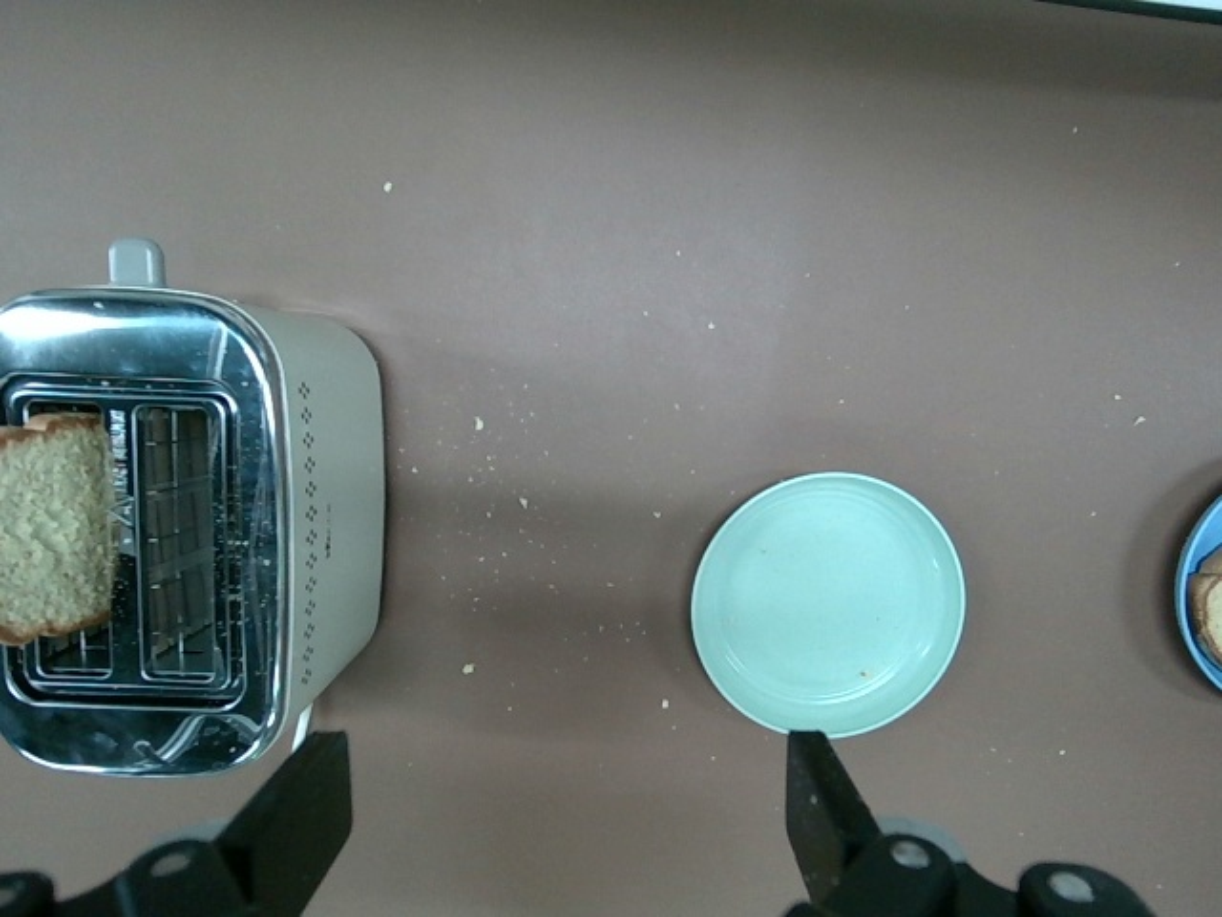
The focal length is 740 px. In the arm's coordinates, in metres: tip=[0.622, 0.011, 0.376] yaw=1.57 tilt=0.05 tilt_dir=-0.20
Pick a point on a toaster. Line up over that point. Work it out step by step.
Toaster: at (182, 526)
Where the gripper would land: (609, 478)
Offset right in the image ≈ -0.213 m
Offset up in the image ≈ 0.007 m (measured parallel to the ground, though from here the point appears below the landing spot)
Image right, in the arm's axes = (cos(yaw), sin(yaw)) = (cos(1.57), sin(1.57)) = (0.001, 1.000)
Image up, in the arm's axes = (-sin(yaw), cos(yaw)) = (-1.000, 0.001)
Move = offset right × image right + offset up × image up = -0.213 × (0.001, 1.000) + 0.007 × (-1.000, 0.001) = (-0.007, -0.213) m
New position = tip + move = (0.622, 0.011) + (-0.007, -0.213) = (0.615, -0.202) m
Distance to move = √((-0.007)² + (-0.213)²) = 0.213 m
Already lined up (within 0.02 m)? 0.213 ≥ 0.02, so no
